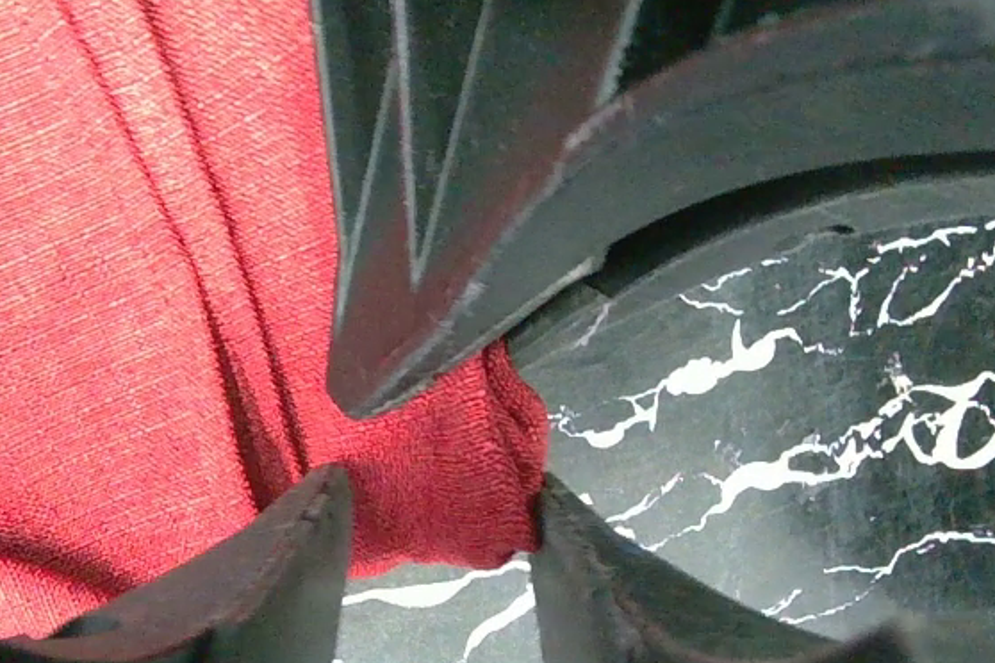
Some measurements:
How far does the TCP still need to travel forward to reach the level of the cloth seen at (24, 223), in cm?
Ignoring sideways offset, the cloth seen at (24, 223) is ahead of the fingertips along the gripper's axis by 3.5 cm.
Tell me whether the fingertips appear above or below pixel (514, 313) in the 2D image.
In the 2D image, the fingertips are below pixel (514, 313).
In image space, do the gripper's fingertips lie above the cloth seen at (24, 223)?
No.
